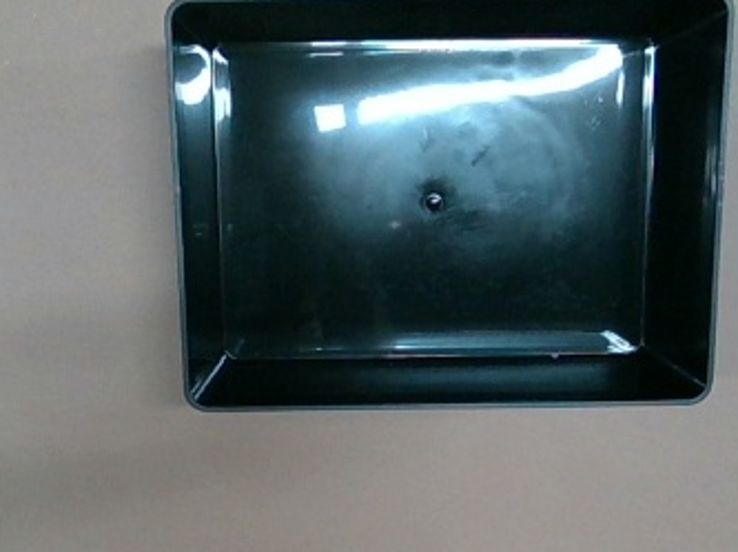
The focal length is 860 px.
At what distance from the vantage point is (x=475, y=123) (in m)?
0.598

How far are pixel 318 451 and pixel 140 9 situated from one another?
33.0cm

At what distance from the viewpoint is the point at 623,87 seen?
1.958 ft

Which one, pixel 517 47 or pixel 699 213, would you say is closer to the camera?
pixel 699 213

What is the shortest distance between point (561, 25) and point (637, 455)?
30.7 centimetres

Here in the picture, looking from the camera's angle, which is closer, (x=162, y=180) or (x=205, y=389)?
(x=205, y=389)

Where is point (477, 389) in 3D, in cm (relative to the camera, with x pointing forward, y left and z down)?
(55.3, -7.0, 7.4)

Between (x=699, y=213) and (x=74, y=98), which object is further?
(x=74, y=98)

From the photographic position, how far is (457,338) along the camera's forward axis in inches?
24.20

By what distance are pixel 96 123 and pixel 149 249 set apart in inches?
3.66

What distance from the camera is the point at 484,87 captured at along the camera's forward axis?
59.5cm

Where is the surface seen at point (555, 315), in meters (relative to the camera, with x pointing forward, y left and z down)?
(0.615, -0.133, 0.029)

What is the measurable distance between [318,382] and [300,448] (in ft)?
0.255

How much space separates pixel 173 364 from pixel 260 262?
3.81 inches

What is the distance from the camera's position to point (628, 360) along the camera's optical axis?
597 millimetres

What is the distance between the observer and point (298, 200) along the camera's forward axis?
0.601 meters

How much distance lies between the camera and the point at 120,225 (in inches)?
23.63

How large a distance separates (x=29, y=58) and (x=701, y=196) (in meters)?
0.450

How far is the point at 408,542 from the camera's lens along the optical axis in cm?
62.9

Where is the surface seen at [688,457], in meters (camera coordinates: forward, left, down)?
(0.626, -0.234, 0.134)

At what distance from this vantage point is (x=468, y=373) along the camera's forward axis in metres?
0.581
